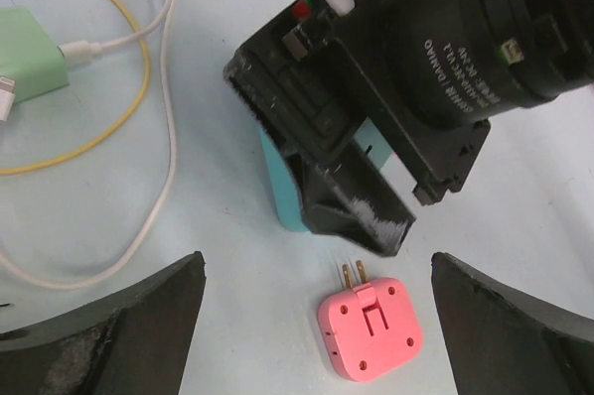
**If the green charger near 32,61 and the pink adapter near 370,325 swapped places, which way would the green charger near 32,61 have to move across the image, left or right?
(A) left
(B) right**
B

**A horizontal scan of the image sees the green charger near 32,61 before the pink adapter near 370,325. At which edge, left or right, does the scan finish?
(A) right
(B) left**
A

